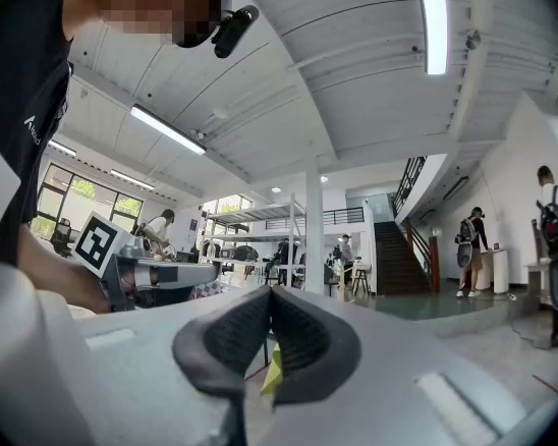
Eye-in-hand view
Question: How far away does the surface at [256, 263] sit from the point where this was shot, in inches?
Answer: 95.5 inches, roughly.

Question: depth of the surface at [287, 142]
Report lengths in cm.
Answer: Roughly 247.6 centimeters.

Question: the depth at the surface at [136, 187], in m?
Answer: Looks like 4.250 meters.

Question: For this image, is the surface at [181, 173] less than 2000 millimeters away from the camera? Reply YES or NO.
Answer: NO

